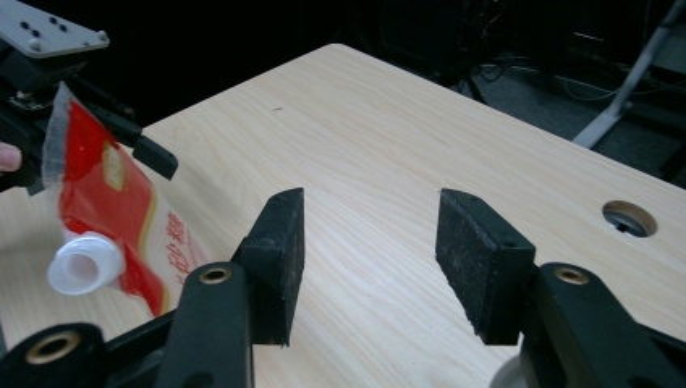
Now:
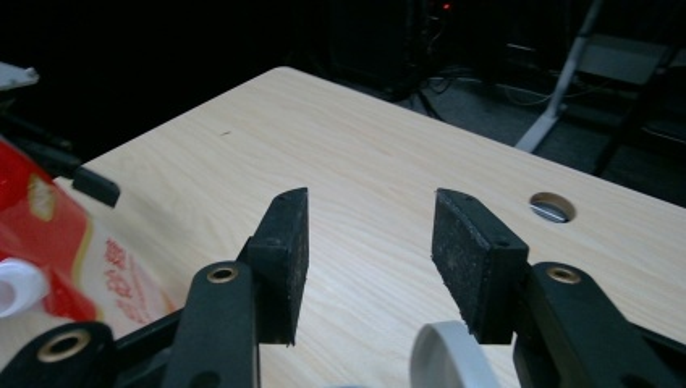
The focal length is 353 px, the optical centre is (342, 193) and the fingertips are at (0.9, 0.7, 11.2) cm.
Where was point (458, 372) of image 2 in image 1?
out of view
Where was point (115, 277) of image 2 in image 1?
[175, 251]
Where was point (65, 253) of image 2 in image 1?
[133, 225]
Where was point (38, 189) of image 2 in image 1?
[110, 158]
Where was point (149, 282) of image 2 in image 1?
[203, 257]
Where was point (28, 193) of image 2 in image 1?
[102, 161]
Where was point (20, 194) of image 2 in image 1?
[95, 162]
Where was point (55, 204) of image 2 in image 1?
[125, 174]
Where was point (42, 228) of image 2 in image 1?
[115, 198]
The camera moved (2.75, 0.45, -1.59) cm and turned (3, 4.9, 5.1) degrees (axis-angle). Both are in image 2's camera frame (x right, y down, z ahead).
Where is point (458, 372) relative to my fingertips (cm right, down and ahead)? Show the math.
In image 1: out of view, so can't triangulate
Estimated depth ~ 12.0 cm
Right of the camera = (x - centre x) * depth / focal length = (458 - 342) * 12.0 / 353 = 3.9 cm
Down from the camera = (y - centre y) * depth / focal length = (372 - 193) * 12.0 / 353 = 6.1 cm
Offset = (right, down, depth) - fingertips = (3.9, 6.1, 12.0) - (0.9, 0.7, 11.2) = (3.0, 5.4, 0.8) cm
Would closing now pinch that exact spot? no
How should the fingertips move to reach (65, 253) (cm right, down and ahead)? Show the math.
In image 1: (133, 225)
Lens distortion: small
With the camera's turn undone = (133, 225) rotated by (-3, -4.9, -5.1) degrees = (93, 267)
Parallax in x = 93 - 65 = 28 px
Pixels from centre = 93 - 342 = -249 px
Depth = (focal length * move right - pixels from centre * move ahead) / parallax = (353 * 2.75 - (-249) * (-1.59)) / 28 = (970.75 - 395.91) / 28 = 574.84 / 28 = 20.5 cm
Right of the camera ~ -16.3 cm
Down from the camera ~ 3.5 cm
Offset = (right, down, depth) - fingertips = (-16.3, 3.5, 20.5) - (0.9, 0.7, 11.2) = (-17.2, 2.8, 9.3) cm
Would closing now pinch that exact spot? no
